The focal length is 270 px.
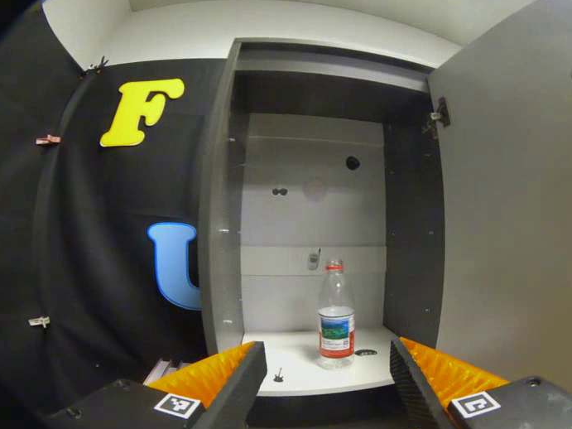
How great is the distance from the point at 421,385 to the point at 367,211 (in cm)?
57.4

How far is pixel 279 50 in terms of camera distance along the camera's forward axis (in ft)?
1.212

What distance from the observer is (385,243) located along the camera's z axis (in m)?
0.621

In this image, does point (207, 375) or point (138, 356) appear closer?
point (207, 375)

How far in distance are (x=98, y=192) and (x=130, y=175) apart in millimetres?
135

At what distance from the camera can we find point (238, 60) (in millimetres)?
362

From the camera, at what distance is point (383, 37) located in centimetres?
98.4

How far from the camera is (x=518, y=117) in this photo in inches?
7.70

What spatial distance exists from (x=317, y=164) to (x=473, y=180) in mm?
388

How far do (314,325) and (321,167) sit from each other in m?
0.437

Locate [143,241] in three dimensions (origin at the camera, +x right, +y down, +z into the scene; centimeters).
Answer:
(-44.2, 9.0, 73.0)

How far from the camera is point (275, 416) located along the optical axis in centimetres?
38.5

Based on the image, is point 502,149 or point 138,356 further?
point 138,356

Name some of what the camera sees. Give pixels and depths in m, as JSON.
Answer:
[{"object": "white shelf", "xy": [304, 372], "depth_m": 0.390}, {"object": "bottle", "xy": [336, 314], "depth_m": 0.384}]

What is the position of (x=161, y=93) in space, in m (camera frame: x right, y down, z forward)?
(-0.459, -0.481, 0.779)

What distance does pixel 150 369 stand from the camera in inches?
27.15

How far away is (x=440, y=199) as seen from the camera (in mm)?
378

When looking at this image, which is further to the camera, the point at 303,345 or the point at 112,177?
the point at 112,177
